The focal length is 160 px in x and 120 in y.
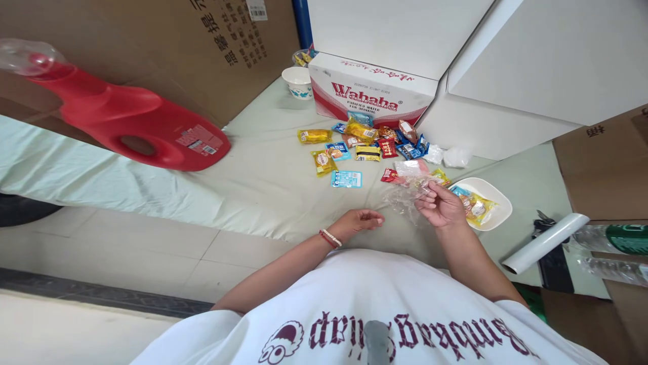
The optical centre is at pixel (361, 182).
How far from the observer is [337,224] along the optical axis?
341 mm

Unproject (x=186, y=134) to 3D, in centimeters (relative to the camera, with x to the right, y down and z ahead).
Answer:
(-37.6, -13.7, 34.4)

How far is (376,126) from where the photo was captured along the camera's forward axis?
1.807 feet

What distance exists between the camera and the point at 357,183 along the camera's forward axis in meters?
0.473

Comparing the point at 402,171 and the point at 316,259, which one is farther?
the point at 402,171

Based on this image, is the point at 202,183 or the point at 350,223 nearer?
the point at 350,223

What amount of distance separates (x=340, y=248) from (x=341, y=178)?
9.57 inches

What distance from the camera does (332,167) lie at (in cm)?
47.0

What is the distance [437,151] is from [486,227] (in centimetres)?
33.0

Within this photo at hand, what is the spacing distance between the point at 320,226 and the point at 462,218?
1.051 ft

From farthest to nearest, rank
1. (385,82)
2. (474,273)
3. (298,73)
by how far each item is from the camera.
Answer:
1. (298,73)
2. (385,82)
3. (474,273)

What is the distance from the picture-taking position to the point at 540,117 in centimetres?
38.7

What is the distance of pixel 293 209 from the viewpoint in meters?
0.423

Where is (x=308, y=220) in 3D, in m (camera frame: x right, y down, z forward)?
(-0.139, 0.128, 0.416)

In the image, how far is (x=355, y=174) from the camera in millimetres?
481

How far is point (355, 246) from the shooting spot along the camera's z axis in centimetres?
41.0

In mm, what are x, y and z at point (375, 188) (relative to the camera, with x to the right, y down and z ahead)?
(41, 23, 466)

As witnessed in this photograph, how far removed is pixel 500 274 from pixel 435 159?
1.323 feet

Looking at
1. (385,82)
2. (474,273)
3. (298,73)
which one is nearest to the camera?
(474,273)

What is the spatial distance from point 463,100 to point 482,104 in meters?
0.050

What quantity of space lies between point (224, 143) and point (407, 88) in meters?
0.522

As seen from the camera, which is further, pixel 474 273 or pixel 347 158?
pixel 347 158

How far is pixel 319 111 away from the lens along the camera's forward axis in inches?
22.21
